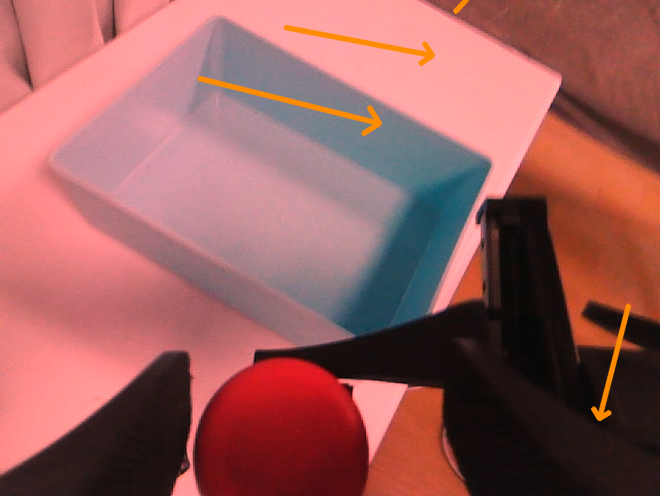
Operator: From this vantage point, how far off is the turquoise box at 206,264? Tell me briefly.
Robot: About 15.9 in.
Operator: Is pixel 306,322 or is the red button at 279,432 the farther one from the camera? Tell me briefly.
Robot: Looks like pixel 306,322.
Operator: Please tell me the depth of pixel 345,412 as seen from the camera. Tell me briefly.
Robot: It's 4.2 in away.
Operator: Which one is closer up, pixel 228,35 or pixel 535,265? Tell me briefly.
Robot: Pixel 535,265, it seems.
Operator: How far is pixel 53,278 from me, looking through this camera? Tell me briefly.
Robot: 17.1 in.
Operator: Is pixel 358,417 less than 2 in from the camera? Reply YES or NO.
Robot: NO
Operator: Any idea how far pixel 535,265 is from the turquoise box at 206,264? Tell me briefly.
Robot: Close to 11.6 in.
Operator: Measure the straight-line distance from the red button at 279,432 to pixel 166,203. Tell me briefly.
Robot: ~16.1 in
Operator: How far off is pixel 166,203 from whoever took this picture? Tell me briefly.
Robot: About 19.1 in from the camera.
